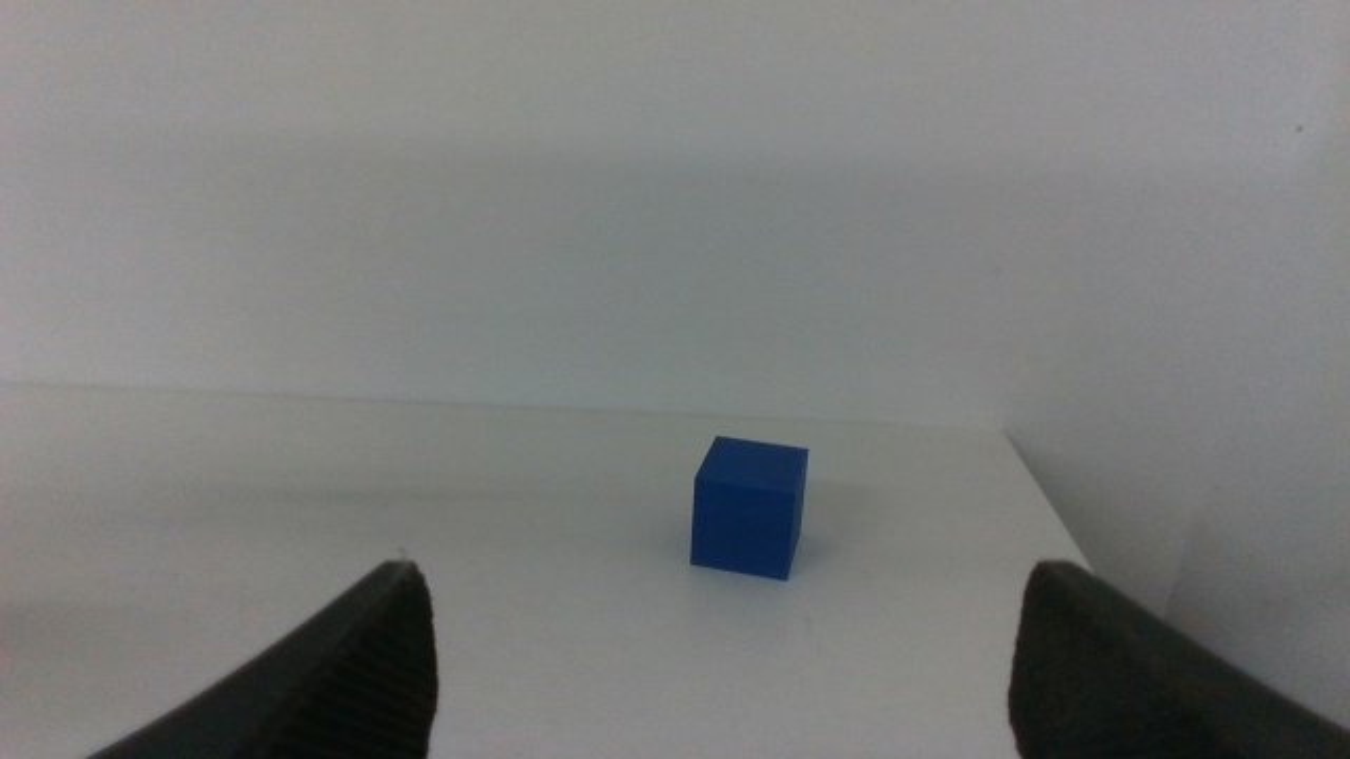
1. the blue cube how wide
~5.4 centimeters
